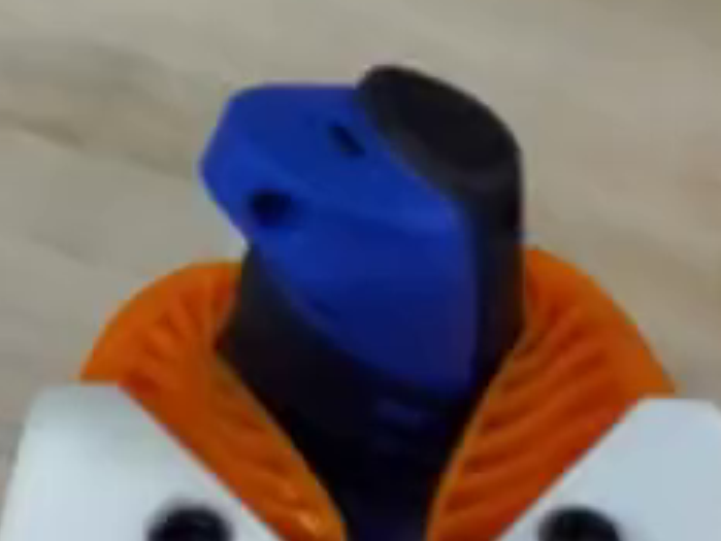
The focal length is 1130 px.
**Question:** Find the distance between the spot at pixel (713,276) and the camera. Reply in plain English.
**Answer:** Somewhere near 49.8 cm.

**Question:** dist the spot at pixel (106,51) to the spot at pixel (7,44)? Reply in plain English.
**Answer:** Looks like 4.4 cm.

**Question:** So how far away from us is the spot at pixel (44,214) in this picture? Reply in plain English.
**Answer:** Close to 49.4 cm.

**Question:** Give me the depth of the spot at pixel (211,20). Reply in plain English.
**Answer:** 50.4 cm.

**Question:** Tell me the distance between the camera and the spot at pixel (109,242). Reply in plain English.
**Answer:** 49.3 cm from the camera.

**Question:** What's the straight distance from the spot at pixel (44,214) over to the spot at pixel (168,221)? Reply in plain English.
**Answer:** Approximately 5.4 cm.

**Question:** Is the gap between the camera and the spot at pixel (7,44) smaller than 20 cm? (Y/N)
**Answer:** N.

